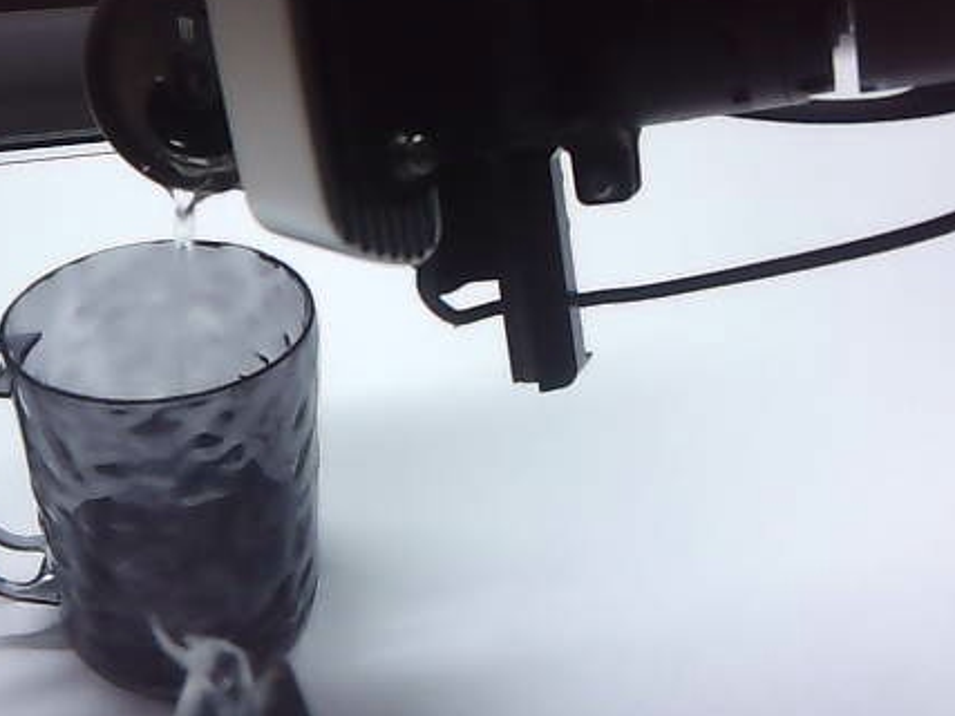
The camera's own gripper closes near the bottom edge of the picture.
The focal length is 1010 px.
Query: Estimate the left/right move needed to align the gripper with the dark hammered cup near column 175, row 500. (Unit: inches) Tell me briefly.
Result: 1.3 inches to the left, roughly.
Query: How far is the dark hammered cup near column 175, row 500 from me, looking through this camera? (Unit: inches) Tell me briefly.
Result: Maybe 9.2 inches.
